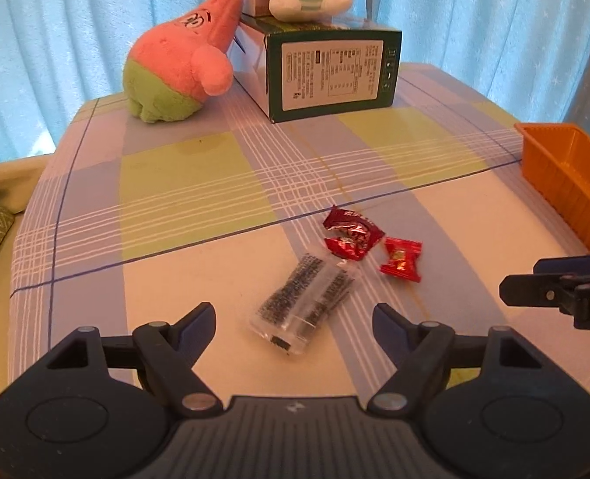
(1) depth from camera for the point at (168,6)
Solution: about 57.0 centimetres
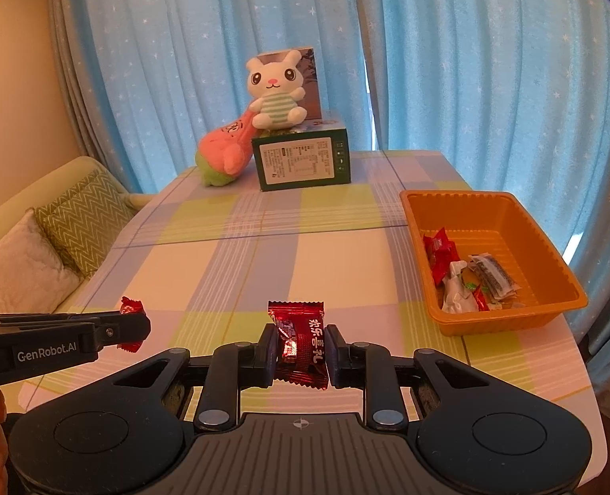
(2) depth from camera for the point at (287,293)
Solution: about 40.5 centimetres
